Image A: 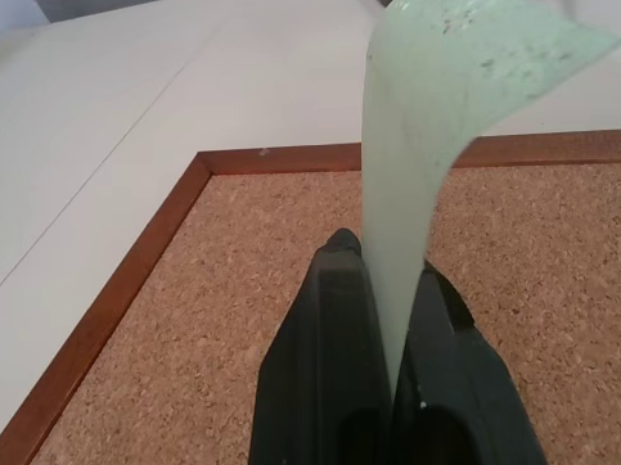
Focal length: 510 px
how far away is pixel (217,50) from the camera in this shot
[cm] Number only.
41.1
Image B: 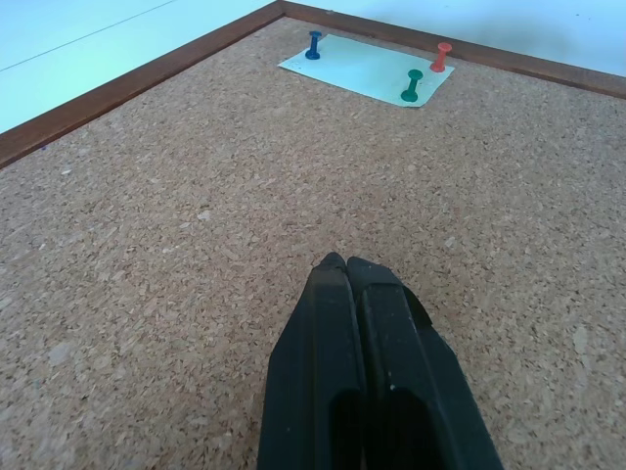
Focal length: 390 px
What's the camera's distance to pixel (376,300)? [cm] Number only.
7.4
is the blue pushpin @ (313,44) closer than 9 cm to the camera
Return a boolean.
False
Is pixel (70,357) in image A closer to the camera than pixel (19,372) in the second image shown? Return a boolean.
False
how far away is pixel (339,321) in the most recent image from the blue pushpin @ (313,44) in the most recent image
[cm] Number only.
17.5
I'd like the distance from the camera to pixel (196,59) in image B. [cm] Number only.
19.6
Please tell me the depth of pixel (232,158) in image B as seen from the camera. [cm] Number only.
14.3
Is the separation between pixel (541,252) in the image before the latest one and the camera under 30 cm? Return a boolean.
True
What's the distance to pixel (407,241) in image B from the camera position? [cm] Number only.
11.6
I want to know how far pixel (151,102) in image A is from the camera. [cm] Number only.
37.4
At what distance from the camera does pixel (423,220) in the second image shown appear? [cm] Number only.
12.2
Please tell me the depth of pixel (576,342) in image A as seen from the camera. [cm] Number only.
13.9
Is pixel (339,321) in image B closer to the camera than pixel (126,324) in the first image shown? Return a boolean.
True
